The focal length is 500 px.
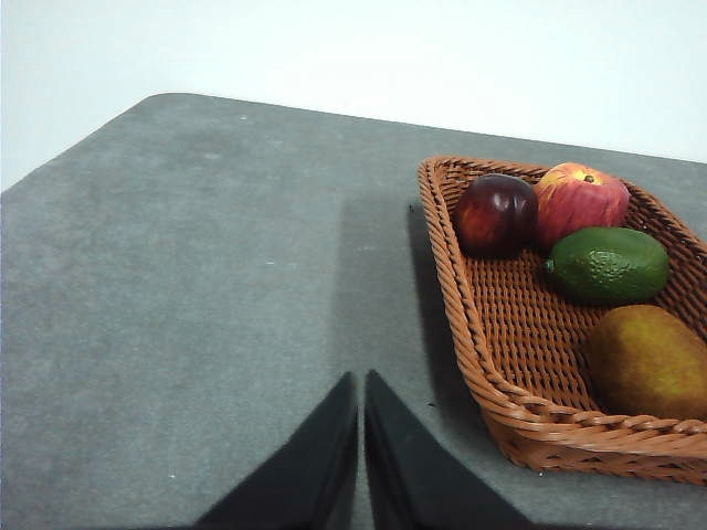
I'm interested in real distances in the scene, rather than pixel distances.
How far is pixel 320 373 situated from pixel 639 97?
649 mm

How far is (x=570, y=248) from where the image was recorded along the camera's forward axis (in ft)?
1.13

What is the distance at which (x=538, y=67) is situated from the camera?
677 mm

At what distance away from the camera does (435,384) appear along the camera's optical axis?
0.29 metres

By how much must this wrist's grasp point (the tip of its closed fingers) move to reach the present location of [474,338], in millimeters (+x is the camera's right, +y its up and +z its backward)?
(51, -4, -110)

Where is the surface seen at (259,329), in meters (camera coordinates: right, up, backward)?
(-0.063, -0.039, -0.308)

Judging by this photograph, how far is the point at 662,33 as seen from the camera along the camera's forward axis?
0.65 m

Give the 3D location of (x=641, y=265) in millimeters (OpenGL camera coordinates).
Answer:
(182, 0, -330)

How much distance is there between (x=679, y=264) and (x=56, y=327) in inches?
15.76

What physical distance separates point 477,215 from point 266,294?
0.16 m

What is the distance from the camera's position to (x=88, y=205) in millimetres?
407

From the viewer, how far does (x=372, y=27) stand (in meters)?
0.65

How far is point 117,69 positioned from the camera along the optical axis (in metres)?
0.66

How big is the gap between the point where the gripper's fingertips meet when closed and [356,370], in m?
0.17

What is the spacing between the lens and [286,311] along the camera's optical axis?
326 mm

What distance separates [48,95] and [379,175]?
1.552 ft

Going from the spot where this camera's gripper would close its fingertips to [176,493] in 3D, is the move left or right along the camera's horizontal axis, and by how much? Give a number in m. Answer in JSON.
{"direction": "left", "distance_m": 0.079}

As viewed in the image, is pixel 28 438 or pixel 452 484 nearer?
pixel 452 484

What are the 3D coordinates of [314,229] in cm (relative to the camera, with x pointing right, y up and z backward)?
(-4.0, 3.1, -42.2)

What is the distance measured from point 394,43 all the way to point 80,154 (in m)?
0.41

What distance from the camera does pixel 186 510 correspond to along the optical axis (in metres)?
0.21

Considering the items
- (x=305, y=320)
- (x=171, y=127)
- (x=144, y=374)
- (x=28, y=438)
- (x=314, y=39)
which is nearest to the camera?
(x=28, y=438)

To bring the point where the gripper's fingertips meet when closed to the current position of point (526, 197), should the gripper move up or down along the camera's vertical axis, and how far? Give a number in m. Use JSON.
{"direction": "up", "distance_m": 0.081}

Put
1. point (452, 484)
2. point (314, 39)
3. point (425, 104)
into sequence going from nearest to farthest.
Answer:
point (452, 484) < point (314, 39) < point (425, 104)

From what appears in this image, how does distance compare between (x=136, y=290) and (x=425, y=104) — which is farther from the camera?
(x=425, y=104)

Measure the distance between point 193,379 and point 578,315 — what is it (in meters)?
0.25

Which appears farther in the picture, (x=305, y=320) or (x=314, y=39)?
(x=314, y=39)
